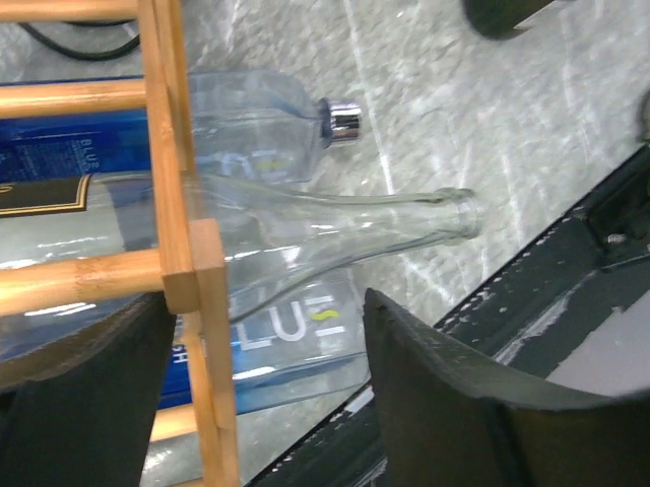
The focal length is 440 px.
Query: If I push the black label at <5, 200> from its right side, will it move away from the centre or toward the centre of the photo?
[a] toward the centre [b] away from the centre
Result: b
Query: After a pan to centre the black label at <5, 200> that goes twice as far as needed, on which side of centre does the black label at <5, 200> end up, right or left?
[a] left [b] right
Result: b
